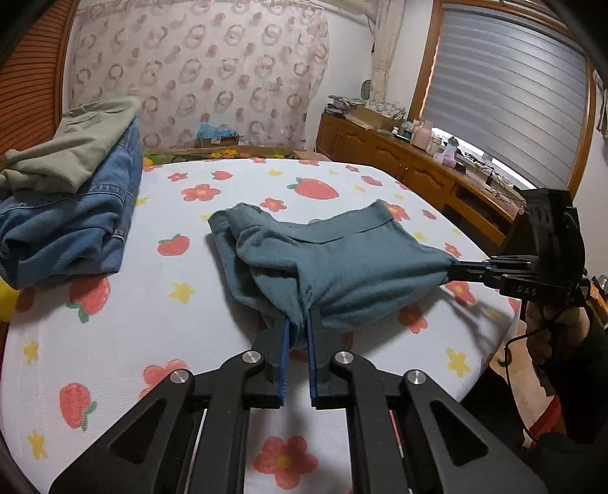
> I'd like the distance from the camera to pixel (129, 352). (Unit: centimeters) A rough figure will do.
12 cm
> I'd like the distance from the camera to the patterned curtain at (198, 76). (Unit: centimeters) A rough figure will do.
133 cm
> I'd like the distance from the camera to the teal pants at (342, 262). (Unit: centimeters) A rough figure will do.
15 cm
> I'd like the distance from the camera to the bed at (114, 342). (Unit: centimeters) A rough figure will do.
12 cm
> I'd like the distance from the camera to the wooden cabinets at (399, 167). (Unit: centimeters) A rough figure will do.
145 cm
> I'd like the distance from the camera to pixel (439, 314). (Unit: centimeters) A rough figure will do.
20 cm
